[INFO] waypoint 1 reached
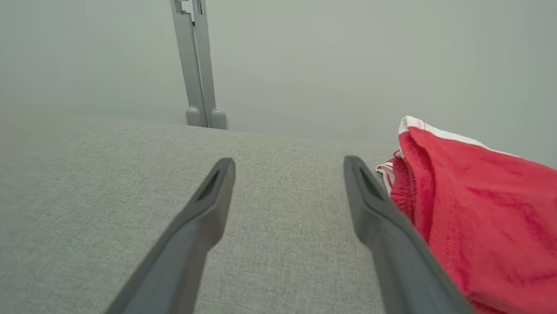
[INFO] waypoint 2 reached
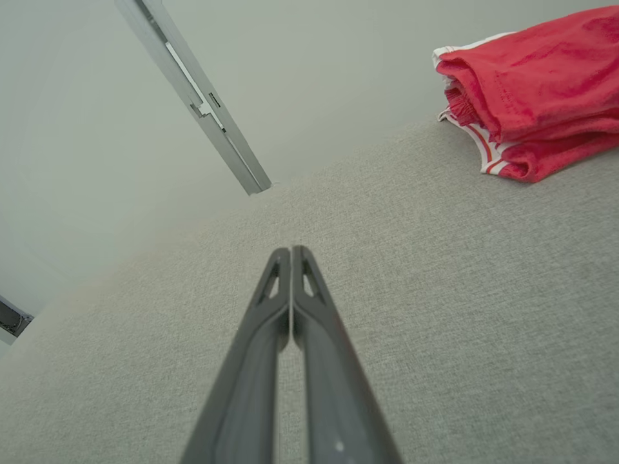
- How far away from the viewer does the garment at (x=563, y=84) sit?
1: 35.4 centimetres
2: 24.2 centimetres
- 2
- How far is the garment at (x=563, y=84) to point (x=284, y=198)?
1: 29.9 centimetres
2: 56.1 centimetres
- 1
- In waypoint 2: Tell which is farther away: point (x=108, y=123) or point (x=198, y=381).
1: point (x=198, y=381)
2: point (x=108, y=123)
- 2
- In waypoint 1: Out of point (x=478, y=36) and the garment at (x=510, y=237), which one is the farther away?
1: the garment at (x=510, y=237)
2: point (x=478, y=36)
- 2
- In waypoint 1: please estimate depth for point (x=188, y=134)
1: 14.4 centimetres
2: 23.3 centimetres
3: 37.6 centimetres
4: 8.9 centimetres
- 3
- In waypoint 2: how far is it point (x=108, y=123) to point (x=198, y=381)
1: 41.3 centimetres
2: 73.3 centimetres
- 2
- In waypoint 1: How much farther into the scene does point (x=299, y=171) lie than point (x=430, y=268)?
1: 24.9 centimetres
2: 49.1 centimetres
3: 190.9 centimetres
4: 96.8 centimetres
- 1
